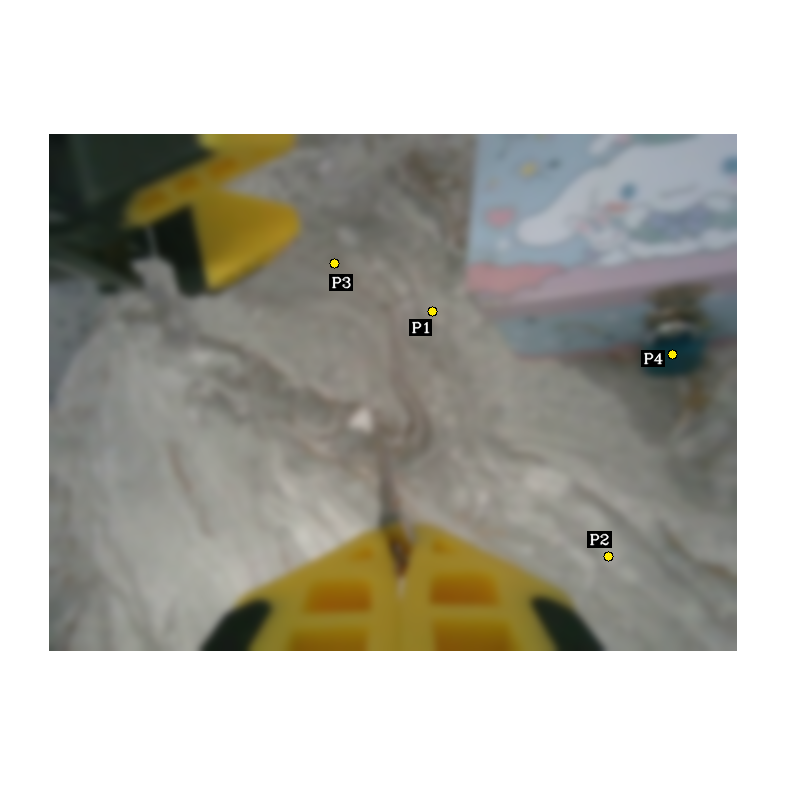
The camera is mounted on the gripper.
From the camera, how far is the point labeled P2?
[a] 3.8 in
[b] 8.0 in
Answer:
b
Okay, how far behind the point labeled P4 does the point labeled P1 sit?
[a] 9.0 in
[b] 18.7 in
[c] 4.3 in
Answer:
c
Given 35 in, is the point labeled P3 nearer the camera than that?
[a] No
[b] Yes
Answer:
b
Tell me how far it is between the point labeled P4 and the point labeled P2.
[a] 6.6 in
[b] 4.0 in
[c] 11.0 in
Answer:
b
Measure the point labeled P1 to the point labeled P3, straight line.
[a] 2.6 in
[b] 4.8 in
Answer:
b
